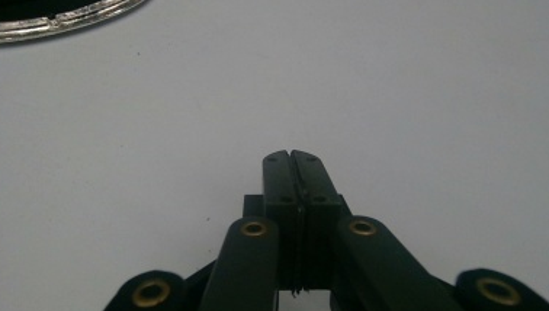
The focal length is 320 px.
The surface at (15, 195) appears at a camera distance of 13.5 cm.
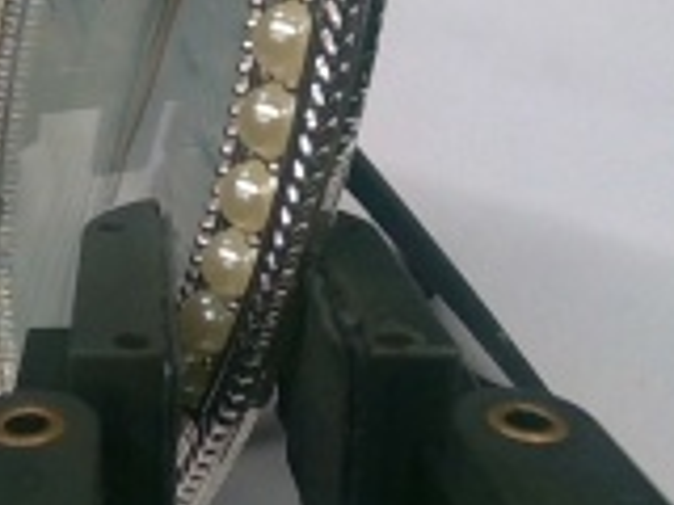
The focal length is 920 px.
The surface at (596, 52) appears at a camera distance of 30.9 cm.
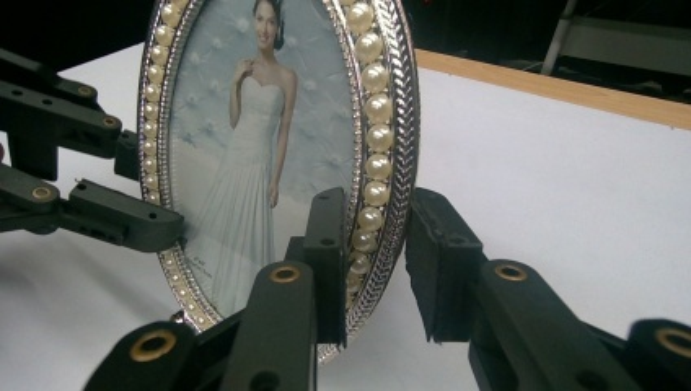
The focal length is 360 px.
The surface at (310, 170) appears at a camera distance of 12.0 cm.
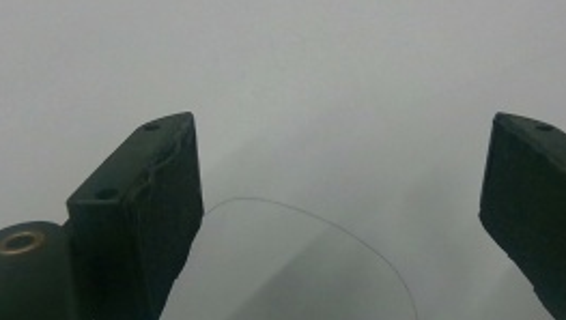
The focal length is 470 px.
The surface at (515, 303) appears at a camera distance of 11.6 cm.
